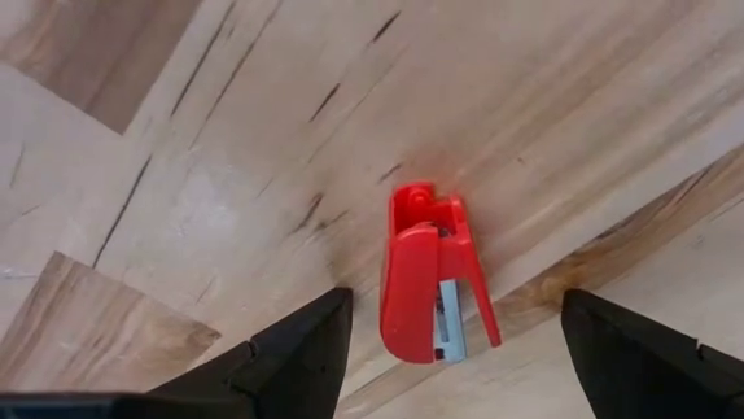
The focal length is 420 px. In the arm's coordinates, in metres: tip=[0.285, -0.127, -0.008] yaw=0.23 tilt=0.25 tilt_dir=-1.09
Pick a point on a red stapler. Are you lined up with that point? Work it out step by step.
Red stapler: at (430, 253)
Going straight down, the gripper lands at: (456, 310)
Gap right in the image ≈ -0.008 m
Gap up in the image ≈ 0.031 m
Image right, in the arm's axes = (cos(yaw), sin(yaw)) = (cos(0.23), sin(0.23)) = (0.974, 0.228)
Image up, in the arm's axes = (-sin(yaw), cos(yaw)) = (-0.228, 0.974)
Move = gap right × image right + gap up × image up = -0.008 × (0.974, 0.228) + 0.031 × (-0.228, 0.974) = (-0.015, 0.028) m
Goal = tip + move = (0.285, -0.127) + (-0.015, 0.028) = (0.270, -0.099) m
Distance to move = √((-0.015)² + 0.028²) = 0.032 m
Lined up (within 0.02 m)? 0.032 ≥ 0.02, so no
